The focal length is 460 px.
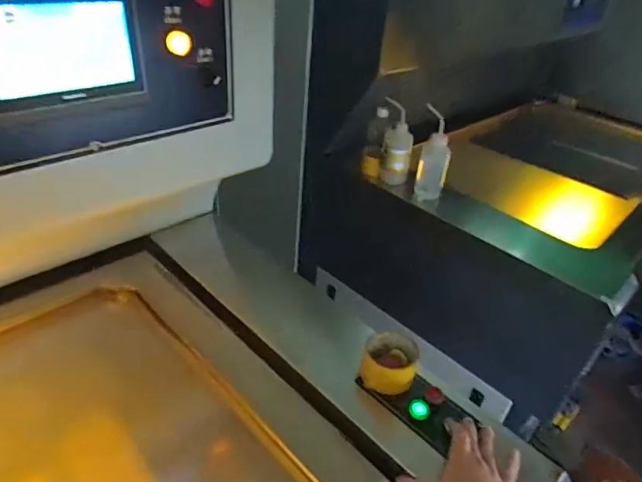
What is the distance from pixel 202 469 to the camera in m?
1.035

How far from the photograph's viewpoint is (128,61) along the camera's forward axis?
58.2 cm

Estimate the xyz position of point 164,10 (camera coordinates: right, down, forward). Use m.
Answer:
(-0.195, -0.289, 0.587)

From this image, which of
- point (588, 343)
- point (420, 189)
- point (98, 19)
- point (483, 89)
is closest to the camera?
point (98, 19)

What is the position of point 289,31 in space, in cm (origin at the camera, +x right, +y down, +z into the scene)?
(-8.2, -56.1, 124.4)

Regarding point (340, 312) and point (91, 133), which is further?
point (340, 312)

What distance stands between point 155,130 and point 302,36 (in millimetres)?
738

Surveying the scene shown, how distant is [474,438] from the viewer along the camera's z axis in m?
0.623

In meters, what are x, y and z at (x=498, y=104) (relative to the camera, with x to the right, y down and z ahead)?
(0.684, -0.523, 1.765)

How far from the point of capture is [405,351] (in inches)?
28.49

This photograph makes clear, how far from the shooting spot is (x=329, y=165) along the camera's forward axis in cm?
139.7

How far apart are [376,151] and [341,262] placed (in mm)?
397

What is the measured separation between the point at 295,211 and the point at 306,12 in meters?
0.589

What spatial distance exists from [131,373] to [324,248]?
0.706m

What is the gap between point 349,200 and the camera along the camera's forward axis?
1.408m

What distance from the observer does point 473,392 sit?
123.9 cm

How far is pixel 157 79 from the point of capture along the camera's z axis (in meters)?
0.614

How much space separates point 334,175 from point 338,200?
0.266 ft

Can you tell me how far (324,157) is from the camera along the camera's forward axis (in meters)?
1.393

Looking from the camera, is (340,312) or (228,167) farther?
(340,312)

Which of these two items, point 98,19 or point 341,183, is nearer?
point 98,19

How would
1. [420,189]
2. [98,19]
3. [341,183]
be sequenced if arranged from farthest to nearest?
[341,183], [420,189], [98,19]

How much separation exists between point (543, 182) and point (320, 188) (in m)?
0.982
